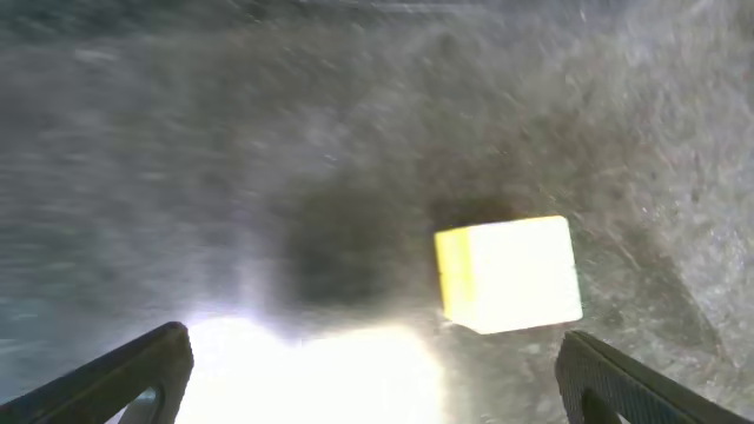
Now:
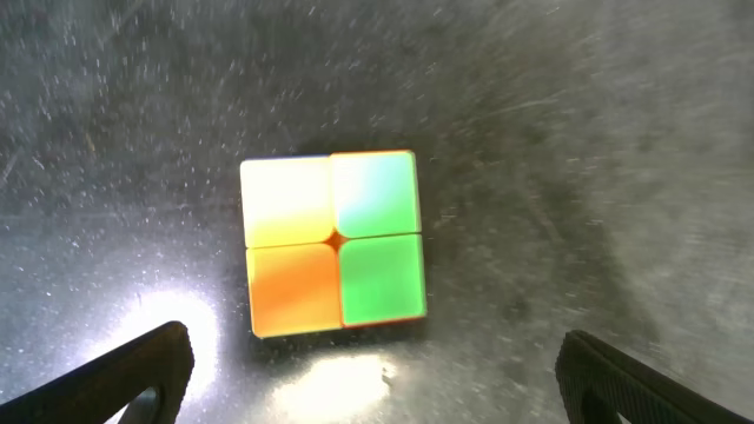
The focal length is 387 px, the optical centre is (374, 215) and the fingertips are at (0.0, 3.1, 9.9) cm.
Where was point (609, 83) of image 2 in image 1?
[666, 152]
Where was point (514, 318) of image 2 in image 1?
[612, 326]
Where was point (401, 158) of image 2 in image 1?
[559, 221]
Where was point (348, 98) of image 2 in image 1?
[489, 173]
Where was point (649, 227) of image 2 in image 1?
[704, 257]
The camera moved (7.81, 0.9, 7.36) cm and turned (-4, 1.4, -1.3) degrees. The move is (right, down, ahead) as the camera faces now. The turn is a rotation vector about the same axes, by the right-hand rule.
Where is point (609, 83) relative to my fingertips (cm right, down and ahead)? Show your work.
Same point in image 1: (666, 152)
Lens distortion: small
Without the rotation = (666, 152) rotated by (4, -1.4, 1.3) degrees = (657, 132)
Parallax in y = 132 - 83 = 49 px
Pixels from centre = 132 - 215 = -83 px
Depth = (focal length * move down - pixels from centre * move ahead) / parallax = (387 * 0.9 - (-83) * 7.36) / 49 = (348.3 - (-610.88)) / 49 = 959.18 / 49 = 19.6 cm
Right of the camera ~ 12.0 cm
Down from the camera ~ -6.8 cm
From the fingertips = (right, down, depth) - fingertips = (12.0, -6.8, 19.6) - (0.0, 3.1, 9.9) = (12.0, -9.9, 9.7) cm
Is that point where the fingertips would close? no
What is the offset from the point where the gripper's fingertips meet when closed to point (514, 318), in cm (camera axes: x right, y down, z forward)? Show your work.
Same point in image 1: (612, 326)
Lens distortion: small
Without the rotation = (612, 326) rotated by (4, -1.4, 1.3) degrees = (593, 301)
Parallax in x = 593 - 514 = 79 px
Pixels from centre = 593 - 374 = 219 px
Depth = (focal length * move right - pixels from centre * move ahead) / parallax = (387 * 7.81 - 219 * 7.36) / 79 = (3022.47 - 1611.84) / 79 = 1410.63 / 79 = 17.9 cm
Right of the camera = (x - centre x) * depth / focal length = (514 - 374) * 17.9 / 387 = 6.5 cm
Down from the camera = (y - centre y) * depth / focal length = (318 - 215) * 17.9 / 387 = 4.8 cm
From the fingertips = (right, down, depth) - fingertips = (6.5, 4.8, 17.9) - (0.0, 3.1, 9.9) = (6.5, 1.7, 8.0) cm
Is that point where the fingertips would close? no
